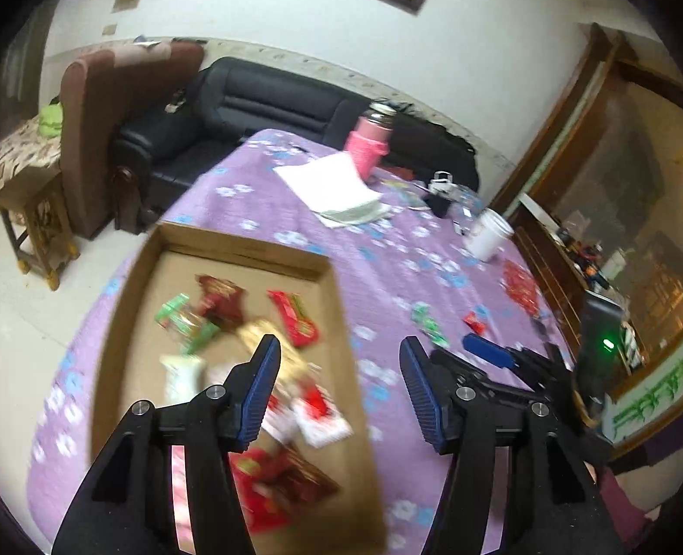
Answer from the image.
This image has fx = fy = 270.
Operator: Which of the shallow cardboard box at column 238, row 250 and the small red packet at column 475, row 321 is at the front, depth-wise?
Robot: The shallow cardboard box is closest.
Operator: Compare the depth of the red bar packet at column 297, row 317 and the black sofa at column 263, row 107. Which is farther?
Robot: Farther: the black sofa
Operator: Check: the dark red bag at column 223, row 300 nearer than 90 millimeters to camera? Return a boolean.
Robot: false
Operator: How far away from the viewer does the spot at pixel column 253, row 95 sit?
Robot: Roughly 1165 millimeters.
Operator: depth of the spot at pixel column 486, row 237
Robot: I'd estimate 556 millimeters.
